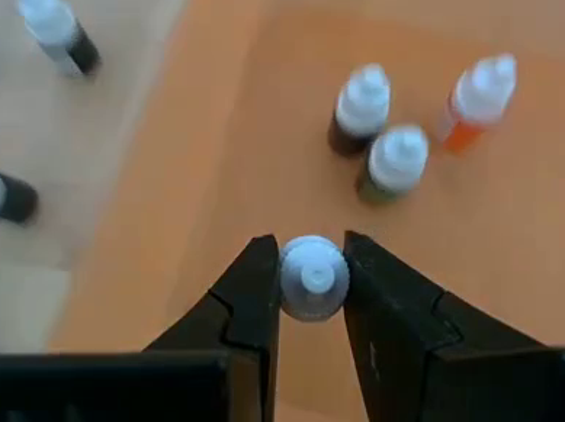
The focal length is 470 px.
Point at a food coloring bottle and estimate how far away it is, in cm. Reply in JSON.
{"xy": [311, 276], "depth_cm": 8.9}
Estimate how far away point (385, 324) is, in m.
0.073
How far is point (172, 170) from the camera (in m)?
0.193
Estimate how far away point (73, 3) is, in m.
0.222
